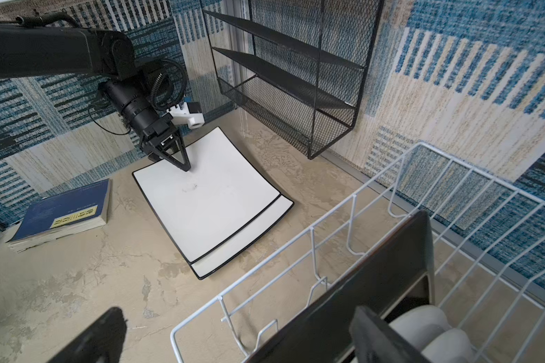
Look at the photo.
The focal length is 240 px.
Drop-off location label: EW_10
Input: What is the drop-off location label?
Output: The drop-off location label is EW_10.
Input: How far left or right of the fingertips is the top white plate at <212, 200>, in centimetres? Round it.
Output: left: 5 cm
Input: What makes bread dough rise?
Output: Yeast
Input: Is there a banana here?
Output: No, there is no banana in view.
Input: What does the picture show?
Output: A robot arm reaches over white, dark-edged square items on a counter, with a book, a black mesh shelf and a white wire rack nearby.
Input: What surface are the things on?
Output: They are on a beige, mottled countertop.
